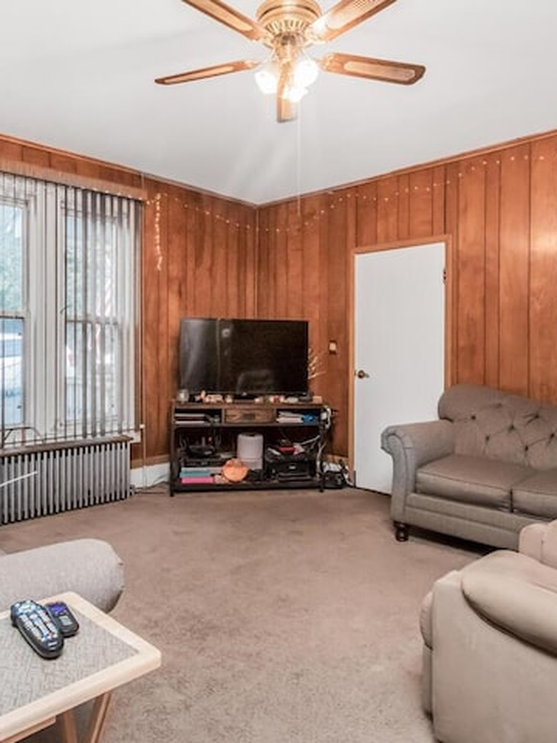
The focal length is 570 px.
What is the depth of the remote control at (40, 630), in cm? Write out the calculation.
Edges: (16, 602), (60, 656)
Physical size across the line of sight ≈ 15.2 cm
Size in pixels = √((60 - 16)² + (656 - 602)²) = 70 px
Distance = focal length × physical size / size in pixels = 570 × 15.2 / 70 = 123.8 cm
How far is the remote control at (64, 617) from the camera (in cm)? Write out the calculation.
Edges: (51, 602), (73, 636)
Physical size across the line of sight ≈ 9.3 cm
Size in pixels = √((73 - 51)² + (636 - 602)²) = 40 px
Distance = focal length × physical size / size in pixels = 570 × 9.3 / 40 = 132.5 cm
